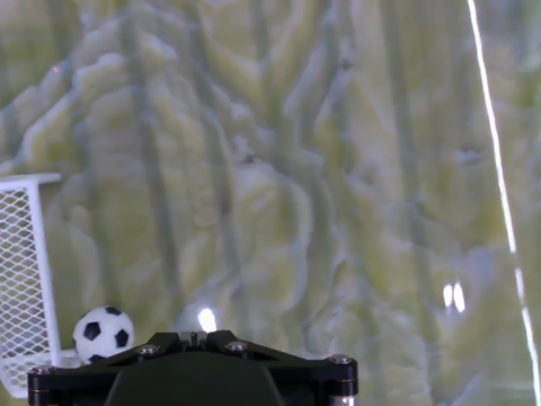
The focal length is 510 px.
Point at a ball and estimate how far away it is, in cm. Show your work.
Position in the image: (105, 327)
Edges: (74, 342), (131, 322)
Apparent size = sqrt((131 - 74)^2 + (342 - 322)^2) = 60 px
True size ≈ 3.3 cm
Distance from the camera = focal length * true size / apparent size = 510 * 3.3 / 60 = 28.1 cm
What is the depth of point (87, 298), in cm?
32.4
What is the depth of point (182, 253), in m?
0.324
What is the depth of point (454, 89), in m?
0.319
